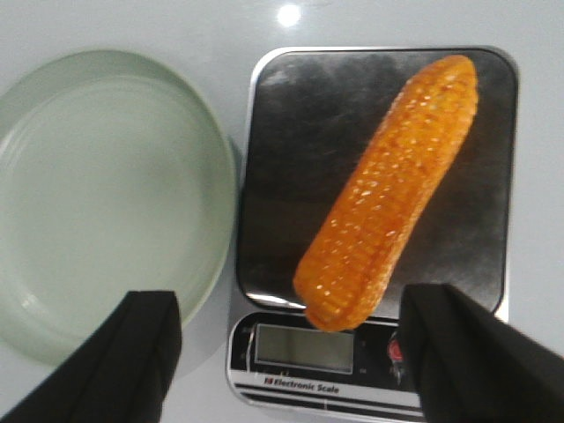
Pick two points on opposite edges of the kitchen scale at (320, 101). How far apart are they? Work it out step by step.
Physical size ≈ 13.8 cm
Edge pixels: (239, 225), (506, 238)
Apparent size = √((506 − 239)² + (238 − 225)²) = 267 px
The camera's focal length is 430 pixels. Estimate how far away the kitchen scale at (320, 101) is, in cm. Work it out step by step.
Distance = focal length × physical size / apparent size = 430 × 13.8 / 267 = 22.2 cm
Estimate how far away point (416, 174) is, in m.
0.19
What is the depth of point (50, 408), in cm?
6.8
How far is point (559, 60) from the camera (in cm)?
25.7
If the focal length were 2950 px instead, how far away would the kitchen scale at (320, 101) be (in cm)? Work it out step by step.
Distance = focal length × physical size / apparent size = 2950 × 13.8 / 267 = 152.5 cm
